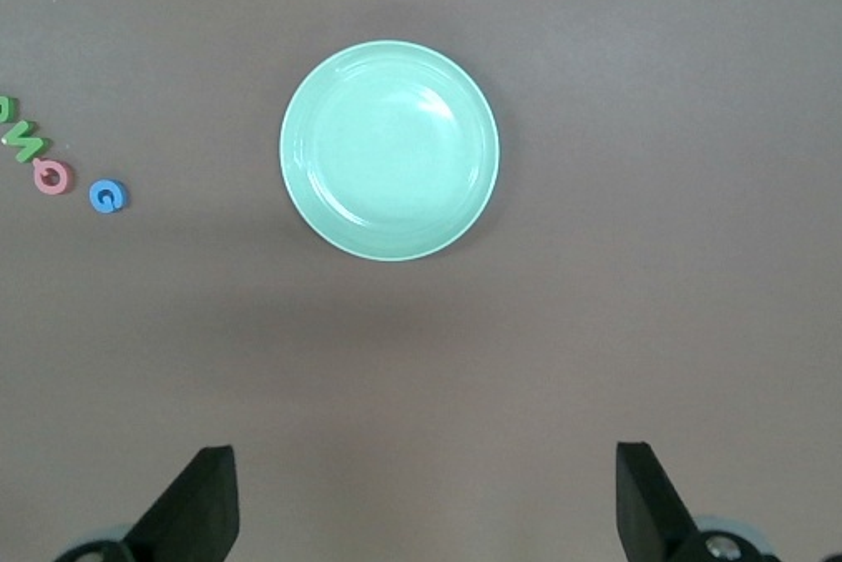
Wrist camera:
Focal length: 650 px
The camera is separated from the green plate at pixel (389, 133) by 60.1 cm.
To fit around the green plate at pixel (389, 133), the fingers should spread 19.7 cm.
